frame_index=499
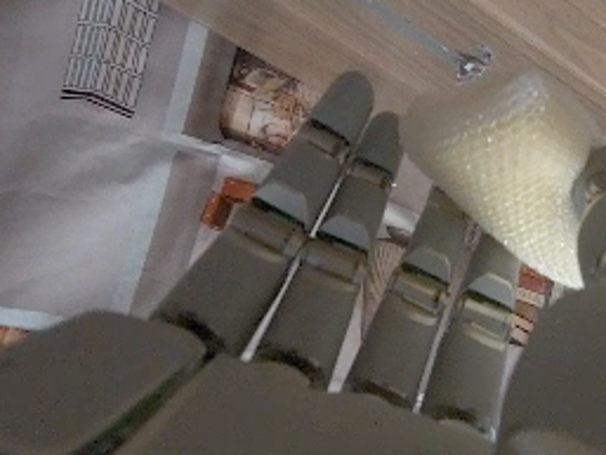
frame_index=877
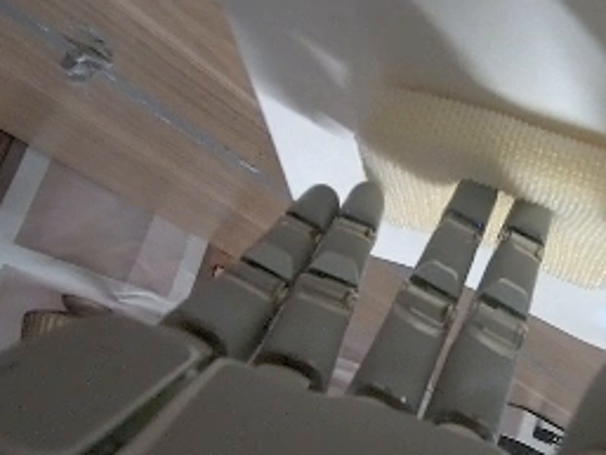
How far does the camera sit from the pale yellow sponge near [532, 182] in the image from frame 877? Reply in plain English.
About 13.1 cm from the camera.

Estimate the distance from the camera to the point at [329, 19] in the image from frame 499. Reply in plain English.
The camera is 41.0 cm from the point at [329, 19] in the image from frame 499.

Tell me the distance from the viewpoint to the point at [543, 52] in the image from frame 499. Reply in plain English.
It's roughly 29.1 cm from the lens.

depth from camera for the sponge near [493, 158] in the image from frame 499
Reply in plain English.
Somewhere near 12.1 cm.

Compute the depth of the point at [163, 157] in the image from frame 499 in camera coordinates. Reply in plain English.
Approximately 60.2 cm.

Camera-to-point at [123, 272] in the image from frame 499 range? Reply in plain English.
Somewhere near 60.4 cm.

